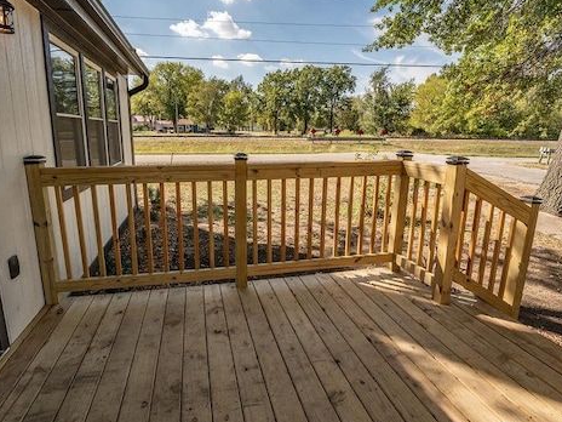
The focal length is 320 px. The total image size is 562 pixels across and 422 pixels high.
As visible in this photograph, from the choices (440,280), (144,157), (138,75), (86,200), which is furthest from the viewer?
(144,157)

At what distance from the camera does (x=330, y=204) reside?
6.79 m

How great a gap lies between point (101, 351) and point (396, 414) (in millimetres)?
1660

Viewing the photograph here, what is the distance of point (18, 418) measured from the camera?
144cm

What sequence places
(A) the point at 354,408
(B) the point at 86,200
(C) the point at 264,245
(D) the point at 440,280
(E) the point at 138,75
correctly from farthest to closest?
(E) the point at 138,75 → (C) the point at 264,245 → (B) the point at 86,200 → (D) the point at 440,280 → (A) the point at 354,408

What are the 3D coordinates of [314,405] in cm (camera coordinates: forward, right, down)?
(164, 15, 94)

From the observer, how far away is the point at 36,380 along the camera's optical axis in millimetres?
1666

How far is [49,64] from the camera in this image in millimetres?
2434

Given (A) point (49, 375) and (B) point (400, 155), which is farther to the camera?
(B) point (400, 155)

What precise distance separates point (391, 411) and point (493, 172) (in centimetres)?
1202

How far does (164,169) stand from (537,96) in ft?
24.4

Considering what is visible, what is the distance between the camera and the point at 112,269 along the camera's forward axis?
3.46m

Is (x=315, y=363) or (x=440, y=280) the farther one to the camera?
(x=440, y=280)

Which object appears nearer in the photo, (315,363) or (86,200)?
(315,363)

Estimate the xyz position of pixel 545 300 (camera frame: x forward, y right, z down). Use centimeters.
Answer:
(337, 252, 84)

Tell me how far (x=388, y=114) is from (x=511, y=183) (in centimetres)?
2931

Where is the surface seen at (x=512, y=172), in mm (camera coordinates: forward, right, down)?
(11721, 7880, -1355)

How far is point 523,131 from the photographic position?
2963 centimetres

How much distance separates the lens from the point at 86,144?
329 cm

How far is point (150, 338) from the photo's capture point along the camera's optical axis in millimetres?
2068

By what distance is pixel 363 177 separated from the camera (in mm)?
2828

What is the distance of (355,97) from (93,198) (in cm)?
4464

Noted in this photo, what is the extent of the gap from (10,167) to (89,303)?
1.14 meters
